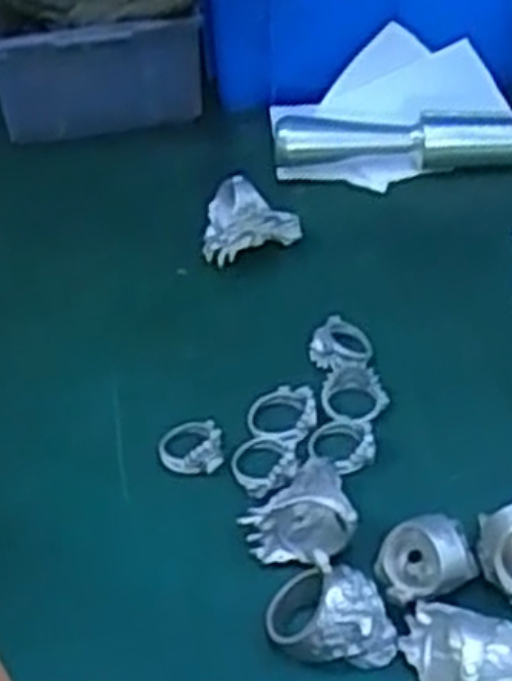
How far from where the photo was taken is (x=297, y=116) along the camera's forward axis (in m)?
0.472

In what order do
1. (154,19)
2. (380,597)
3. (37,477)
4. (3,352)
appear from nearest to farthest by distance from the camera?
(380,597)
(37,477)
(3,352)
(154,19)

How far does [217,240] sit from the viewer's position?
0.430 m

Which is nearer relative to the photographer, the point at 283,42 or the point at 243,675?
the point at 243,675

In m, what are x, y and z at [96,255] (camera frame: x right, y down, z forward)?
(-0.065, -0.034, 0.449)

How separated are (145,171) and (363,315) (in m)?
0.138

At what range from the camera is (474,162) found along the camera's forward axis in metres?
0.471

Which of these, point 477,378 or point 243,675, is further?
point 477,378

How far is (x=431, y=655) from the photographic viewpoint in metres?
0.303

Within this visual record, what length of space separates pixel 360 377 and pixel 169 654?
12.5cm

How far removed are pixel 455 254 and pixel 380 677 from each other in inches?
7.60

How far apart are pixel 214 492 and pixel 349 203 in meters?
0.167

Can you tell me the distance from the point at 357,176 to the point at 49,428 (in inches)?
7.01

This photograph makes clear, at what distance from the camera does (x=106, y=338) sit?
0.413 m

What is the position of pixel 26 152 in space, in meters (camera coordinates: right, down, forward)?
(-0.108, -0.088, 0.520)

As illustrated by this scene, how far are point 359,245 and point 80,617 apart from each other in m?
0.200

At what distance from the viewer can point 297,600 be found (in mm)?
315

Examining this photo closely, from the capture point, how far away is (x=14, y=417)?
0.386 meters

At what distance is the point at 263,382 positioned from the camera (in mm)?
386

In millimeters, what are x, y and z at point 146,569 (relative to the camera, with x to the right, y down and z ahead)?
(-34, 71, 333)

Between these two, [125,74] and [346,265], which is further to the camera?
[125,74]

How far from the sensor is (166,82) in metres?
0.497

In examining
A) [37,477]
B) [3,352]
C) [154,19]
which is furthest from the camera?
[154,19]
